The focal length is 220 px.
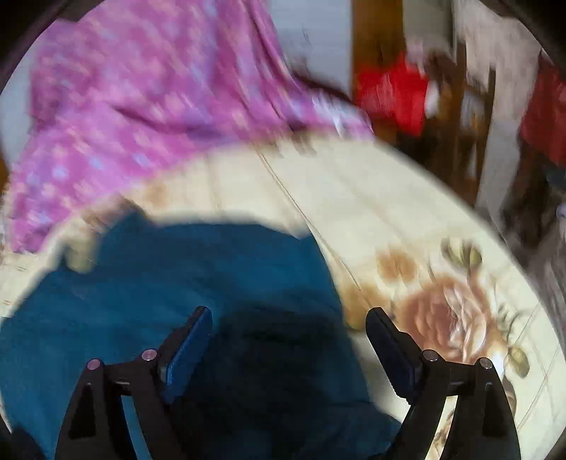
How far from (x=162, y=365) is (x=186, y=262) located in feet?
0.49

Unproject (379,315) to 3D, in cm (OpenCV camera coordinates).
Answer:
(4.7, 3.2, 9.8)

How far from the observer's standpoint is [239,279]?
19.2 cm

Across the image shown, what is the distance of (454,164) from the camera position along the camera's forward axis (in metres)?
0.61

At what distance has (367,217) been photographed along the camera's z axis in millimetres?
269

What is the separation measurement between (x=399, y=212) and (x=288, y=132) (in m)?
0.45

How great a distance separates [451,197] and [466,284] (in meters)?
0.22

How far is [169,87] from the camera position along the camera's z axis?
1.503 feet

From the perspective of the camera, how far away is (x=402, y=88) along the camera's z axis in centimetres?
57.5

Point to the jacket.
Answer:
(184, 283)

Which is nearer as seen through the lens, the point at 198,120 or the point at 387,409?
the point at 387,409

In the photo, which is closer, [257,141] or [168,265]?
[168,265]

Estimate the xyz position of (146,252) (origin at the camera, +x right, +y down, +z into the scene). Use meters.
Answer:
(-0.153, 0.002, 0.208)

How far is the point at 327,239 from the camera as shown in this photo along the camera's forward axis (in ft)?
0.80

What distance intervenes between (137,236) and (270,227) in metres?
0.17

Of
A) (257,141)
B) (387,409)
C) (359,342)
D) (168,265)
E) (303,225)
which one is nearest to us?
(387,409)

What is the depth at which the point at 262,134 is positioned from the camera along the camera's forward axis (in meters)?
0.58

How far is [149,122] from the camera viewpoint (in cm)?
49.9
